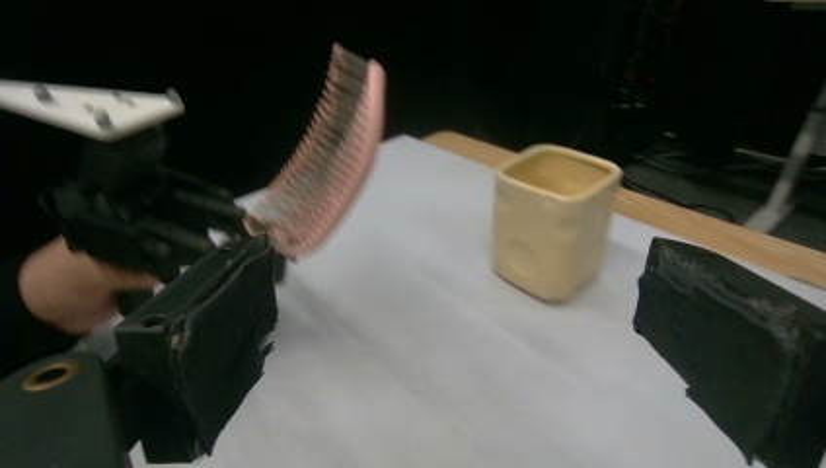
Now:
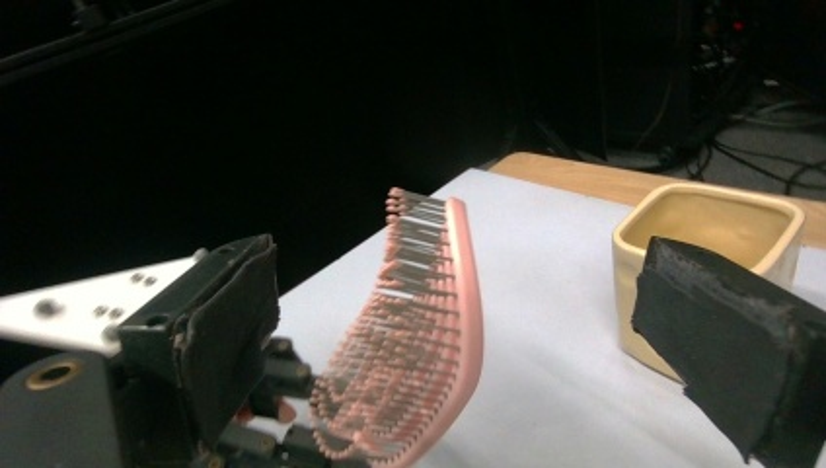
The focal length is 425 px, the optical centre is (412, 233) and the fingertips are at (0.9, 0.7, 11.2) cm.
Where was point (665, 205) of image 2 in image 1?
[541, 162]
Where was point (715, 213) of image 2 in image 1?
[572, 171]
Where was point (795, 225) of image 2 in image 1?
[612, 177]
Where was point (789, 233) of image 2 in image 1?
[606, 181]
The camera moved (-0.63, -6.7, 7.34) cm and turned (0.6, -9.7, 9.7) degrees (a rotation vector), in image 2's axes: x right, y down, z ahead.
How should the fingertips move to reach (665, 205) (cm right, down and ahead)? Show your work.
Same point in image 1: (541, 162)
Lens distortion: small
With the camera's turn undone = (541, 162) rotated by (-0.6, 9.7, -9.7) degrees = (609, 134)
Shift in y = 134 - 205 = -71 px
Pixels from centre = 134 - 233 = -99 px
Depth = (focal length · move down - pixels from centre · move ahead) / shift = (425 · (-6.7) - (-99) · 7.34) / (-71) = (-2847.5 - (-726.66)) / (-71) = -2120.84 / (-71) = 29.9 cm
Right of the camera ≈ 18.0 cm
Down from the camera ≈ -2.0 cm
From the fingertips = (right, down, depth) - fingertips = (18.0, -2.0, 29.9) - (0.9, 0.7, 11.2) = (17.1, -2.7, 18.7) cm
Is that point where the fingertips would close? no
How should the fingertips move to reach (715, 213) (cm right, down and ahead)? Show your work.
Same point in image 1: (572, 171)
Lens distortion: small
With the camera's turn undone = (572, 171) rotated by (-0.6, 9.7, -9.7) degrees = (646, 136)
Shift in y = 136 - 213 = -77 px
Pixels from centre = 136 - 233 = -97 px
Depth = (focal length · move down - pixels from centre · move ahead) / shift = (425 · (-6.7) - (-97) · 7.34) / (-77) = (-2847.5 - (-711.98)) / (-77) = -2135.52 / (-77) = 27.7 cm
Right of the camera ≈ 20.0 cm
Down from the camera ≈ -1.3 cm
From the fingertips = (right, down, depth) - fingertips = (20.0, -1.3, 27.7) - (0.9, 0.7, 11.2) = (19.1, -2.0, 16.5) cm
Is that point where the fingertips would close? no
